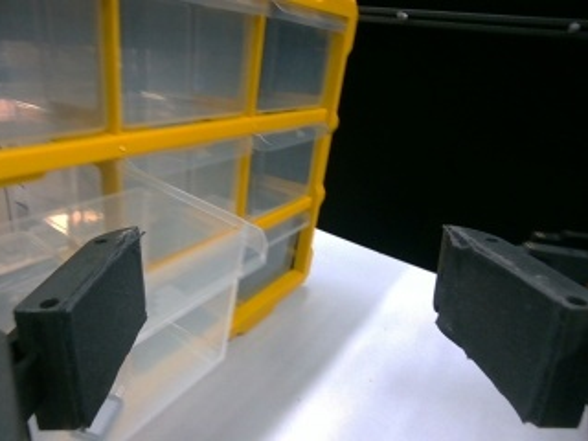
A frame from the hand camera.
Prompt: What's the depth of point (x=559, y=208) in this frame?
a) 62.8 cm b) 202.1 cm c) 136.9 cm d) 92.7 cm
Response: d

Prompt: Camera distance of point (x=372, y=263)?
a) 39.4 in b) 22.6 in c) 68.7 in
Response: b

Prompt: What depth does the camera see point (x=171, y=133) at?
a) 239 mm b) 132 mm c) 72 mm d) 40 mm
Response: a

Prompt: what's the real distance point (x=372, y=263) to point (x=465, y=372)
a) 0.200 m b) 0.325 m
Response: a

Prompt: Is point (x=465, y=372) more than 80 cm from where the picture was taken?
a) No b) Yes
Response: a

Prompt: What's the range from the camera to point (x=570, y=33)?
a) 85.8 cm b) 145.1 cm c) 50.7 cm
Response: a

